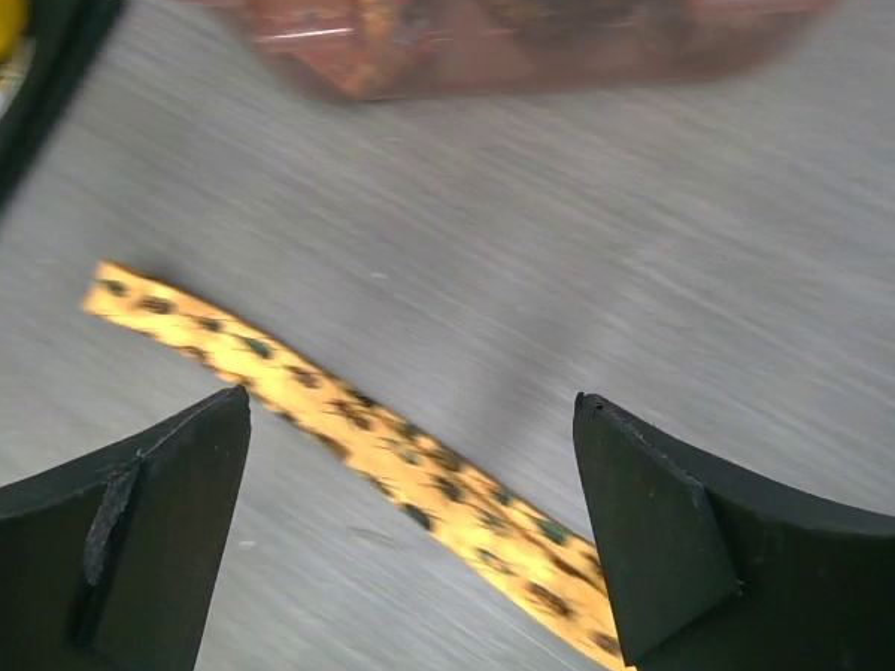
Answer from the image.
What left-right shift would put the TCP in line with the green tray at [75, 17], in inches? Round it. Best guess: 10 in left.
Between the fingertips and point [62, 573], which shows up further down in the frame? Point [62, 573] is further down in the frame.
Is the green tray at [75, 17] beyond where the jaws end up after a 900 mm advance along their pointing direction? no
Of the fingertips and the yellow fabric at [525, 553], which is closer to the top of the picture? The fingertips are closer to the top edge than the yellow fabric at [525, 553].
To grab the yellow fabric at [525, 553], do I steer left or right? The yellow fabric at [525, 553]? right.
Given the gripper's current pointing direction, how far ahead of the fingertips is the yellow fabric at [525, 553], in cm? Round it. Approximately 4 cm.
